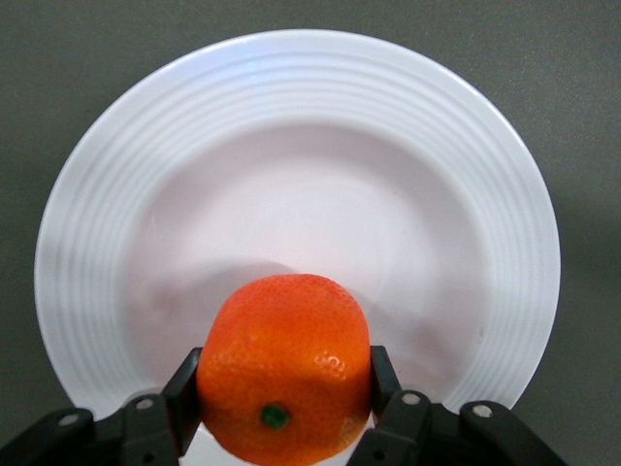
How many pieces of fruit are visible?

There is one piece of fruit.

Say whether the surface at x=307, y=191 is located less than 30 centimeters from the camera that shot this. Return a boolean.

True

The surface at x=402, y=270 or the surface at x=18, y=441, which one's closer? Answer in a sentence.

Between the surface at x=18, y=441 and the surface at x=402, y=270, the one closer to the camera is the surface at x=18, y=441.

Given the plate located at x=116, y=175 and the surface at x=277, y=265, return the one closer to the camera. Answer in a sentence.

Of the plate located at x=116, y=175 and the surface at x=277, y=265, the lower depth value goes to the plate located at x=116, y=175.

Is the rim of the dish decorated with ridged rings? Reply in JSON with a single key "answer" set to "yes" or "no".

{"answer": "yes"}

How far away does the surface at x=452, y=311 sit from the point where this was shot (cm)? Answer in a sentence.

The z-distance from the camera to the surface at x=452, y=311 is 18 centimeters.

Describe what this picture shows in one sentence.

A black two-fingered gripper holds an orange citrus fruit over a white plate on a dark grey-green surface.

